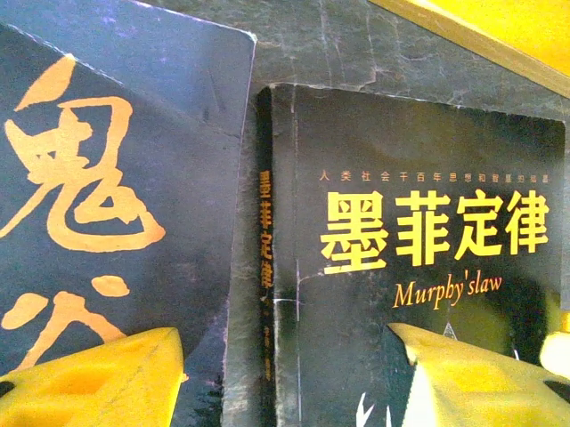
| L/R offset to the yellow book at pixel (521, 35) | right: 107 millimeters |
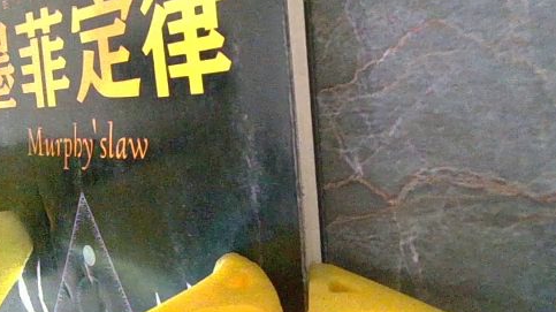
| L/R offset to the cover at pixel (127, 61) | left: 42 millimeters |
